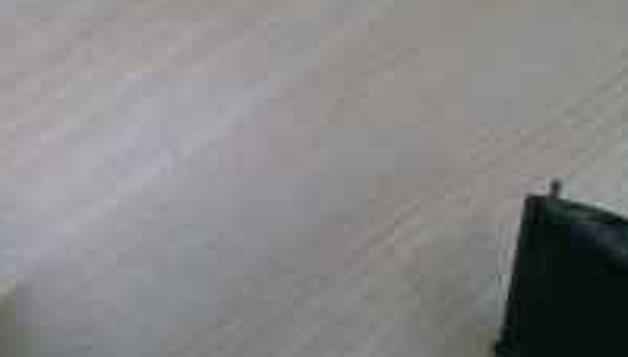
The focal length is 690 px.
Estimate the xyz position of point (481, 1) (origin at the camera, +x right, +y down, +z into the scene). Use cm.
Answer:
(3.1, -3.4, 14.2)

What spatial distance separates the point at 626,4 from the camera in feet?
0.482

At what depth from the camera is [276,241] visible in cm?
11.0

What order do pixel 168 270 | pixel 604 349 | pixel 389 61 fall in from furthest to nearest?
1. pixel 389 61
2. pixel 168 270
3. pixel 604 349

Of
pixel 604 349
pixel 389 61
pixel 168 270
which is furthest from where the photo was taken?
pixel 389 61

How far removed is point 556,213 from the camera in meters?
0.087

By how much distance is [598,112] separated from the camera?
0.435 feet

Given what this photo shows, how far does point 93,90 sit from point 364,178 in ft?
0.164

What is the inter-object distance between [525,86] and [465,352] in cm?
5.2

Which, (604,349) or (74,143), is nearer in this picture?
(604,349)

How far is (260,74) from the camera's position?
126 mm

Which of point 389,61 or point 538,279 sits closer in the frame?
point 538,279

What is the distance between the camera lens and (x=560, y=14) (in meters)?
0.143

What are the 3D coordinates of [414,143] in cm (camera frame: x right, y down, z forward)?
(1.7, -0.6, 12.4)

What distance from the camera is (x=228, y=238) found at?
10.9 centimetres

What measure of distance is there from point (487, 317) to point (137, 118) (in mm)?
65

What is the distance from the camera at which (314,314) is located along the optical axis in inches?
4.16

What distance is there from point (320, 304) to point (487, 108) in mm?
49

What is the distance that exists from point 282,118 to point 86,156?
0.035 m

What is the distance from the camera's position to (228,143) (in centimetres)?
11.8

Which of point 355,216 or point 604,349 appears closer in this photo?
point 604,349

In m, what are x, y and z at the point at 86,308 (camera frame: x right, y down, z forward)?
(-0.034, 0.020, 0.100)
